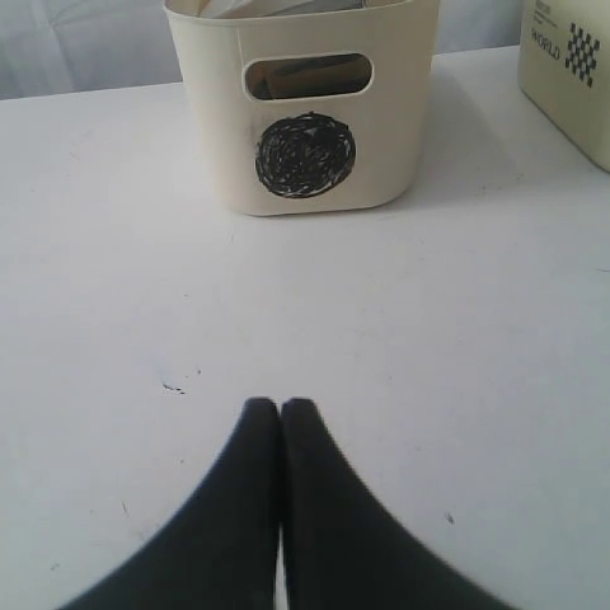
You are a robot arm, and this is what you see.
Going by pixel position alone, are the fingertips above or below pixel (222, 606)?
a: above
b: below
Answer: a: above
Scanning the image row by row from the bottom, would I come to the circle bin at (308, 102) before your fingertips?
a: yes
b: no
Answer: b: no
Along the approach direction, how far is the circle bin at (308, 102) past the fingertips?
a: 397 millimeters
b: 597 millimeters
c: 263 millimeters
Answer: c: 263 millimeters
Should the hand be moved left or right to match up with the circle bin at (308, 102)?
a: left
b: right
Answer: b: right
